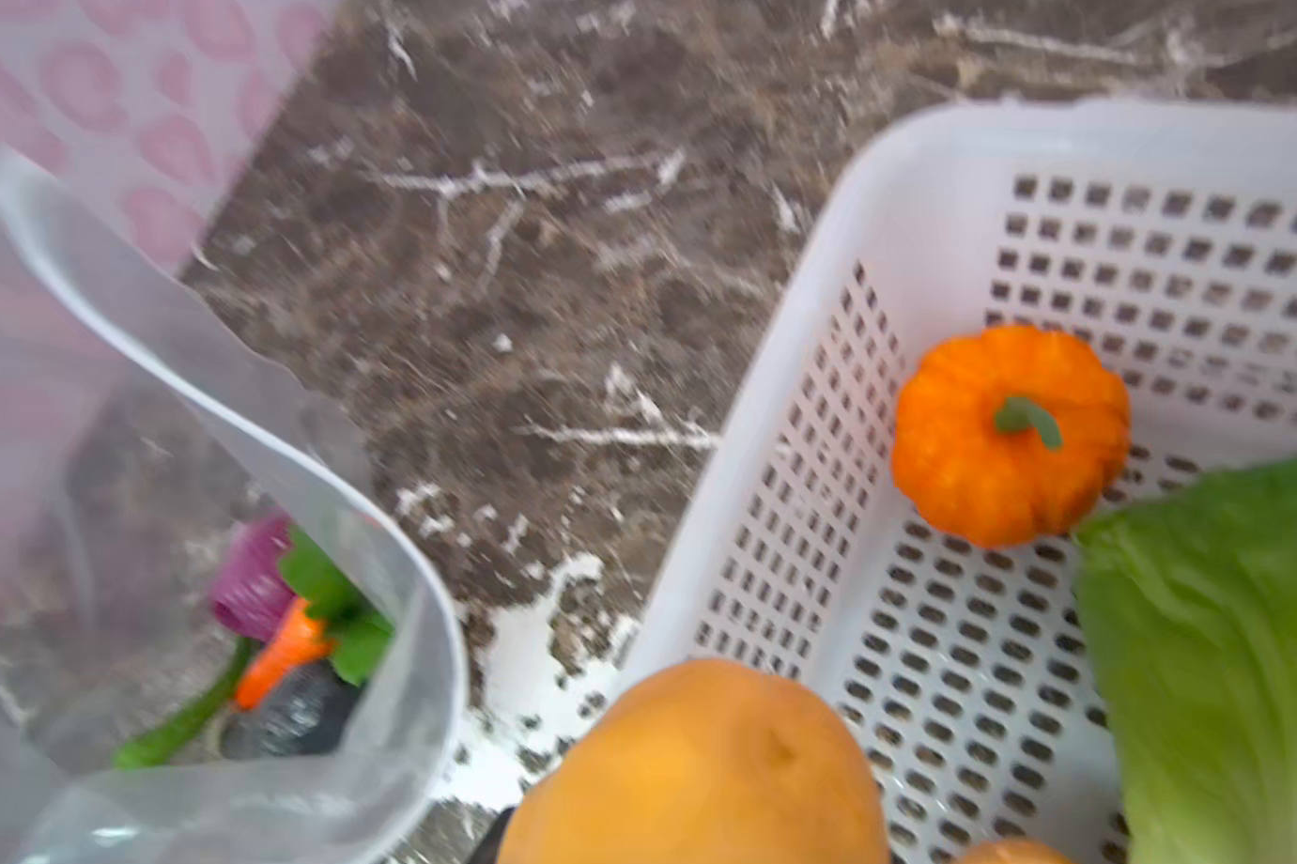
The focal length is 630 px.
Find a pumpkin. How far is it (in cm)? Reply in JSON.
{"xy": [1015, 411], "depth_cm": 21.2}
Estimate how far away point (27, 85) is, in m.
0.488
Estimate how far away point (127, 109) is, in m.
0.539
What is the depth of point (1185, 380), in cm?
22.8
